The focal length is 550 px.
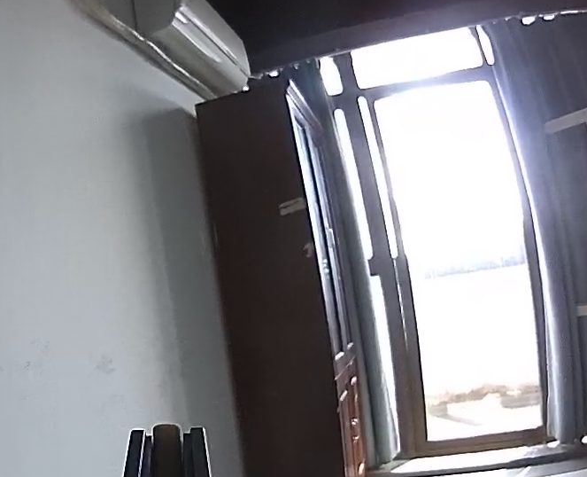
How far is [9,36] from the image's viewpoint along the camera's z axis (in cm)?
124.3

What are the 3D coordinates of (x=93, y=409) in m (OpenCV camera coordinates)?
(-0.507, 0.434, 1.279)

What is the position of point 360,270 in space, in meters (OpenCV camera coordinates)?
(0.390, 0.178, 3.135)

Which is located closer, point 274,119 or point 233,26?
point 274,119

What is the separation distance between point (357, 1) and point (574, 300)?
1998 mm

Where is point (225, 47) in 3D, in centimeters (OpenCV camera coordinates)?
(-28.7, -90.9, 246.5)

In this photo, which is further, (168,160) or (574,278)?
(574,278)

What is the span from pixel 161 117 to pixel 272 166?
19.29 inches

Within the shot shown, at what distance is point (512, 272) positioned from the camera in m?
3.063

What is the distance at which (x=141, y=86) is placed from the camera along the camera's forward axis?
77.16 inches

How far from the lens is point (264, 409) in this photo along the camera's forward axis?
2210 millimetres

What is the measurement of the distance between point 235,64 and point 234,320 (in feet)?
4.112

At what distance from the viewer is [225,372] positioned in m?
2.185

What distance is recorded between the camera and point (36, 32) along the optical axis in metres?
1.369

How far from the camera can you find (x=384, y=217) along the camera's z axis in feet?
10.728

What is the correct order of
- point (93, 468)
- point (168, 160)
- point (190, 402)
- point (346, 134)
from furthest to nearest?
point (346, 134) > point (168, 160) > point (190, 402) > point (93, 468)

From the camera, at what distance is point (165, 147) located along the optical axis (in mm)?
2044

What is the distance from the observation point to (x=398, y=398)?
3.147m

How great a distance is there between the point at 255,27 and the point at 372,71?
32.33 inches

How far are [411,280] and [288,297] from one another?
1262 millimetres

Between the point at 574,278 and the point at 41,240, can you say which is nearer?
the point at 41,240

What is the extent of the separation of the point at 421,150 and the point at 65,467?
8.999 ft

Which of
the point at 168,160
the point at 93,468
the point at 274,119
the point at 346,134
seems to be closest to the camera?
the point at 93,468
